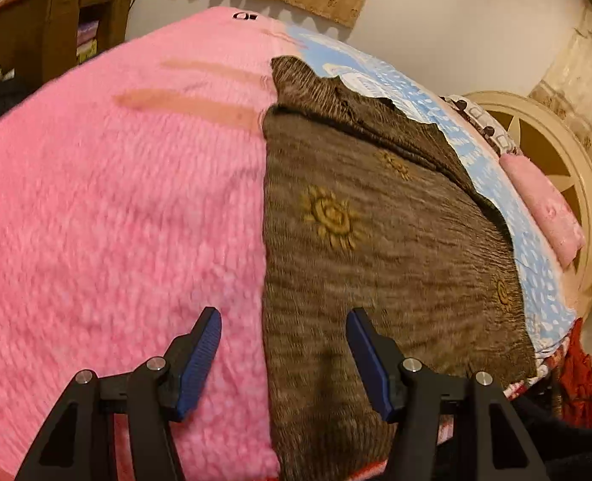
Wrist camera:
Where in the image can you see the brown knitted garment? Don't guess: give "missing" if it isn't shown. Answer: (x=386, y=250)
Pixel (x=106, y=69) and the pink blanket at (x=89, y=229): which one is nearer to the camera? Don't guess: give "missing" if it isn't shown. Answer: pink blanket at (x=89, y=229)
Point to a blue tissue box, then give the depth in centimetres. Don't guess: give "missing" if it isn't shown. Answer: missing
